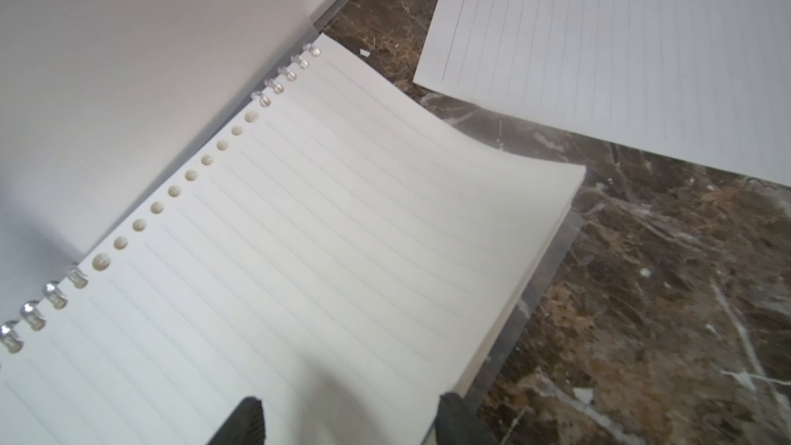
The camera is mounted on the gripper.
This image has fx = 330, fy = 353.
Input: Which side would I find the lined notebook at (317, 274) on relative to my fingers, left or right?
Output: left
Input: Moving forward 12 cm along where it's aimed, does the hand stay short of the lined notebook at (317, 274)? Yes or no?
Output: no
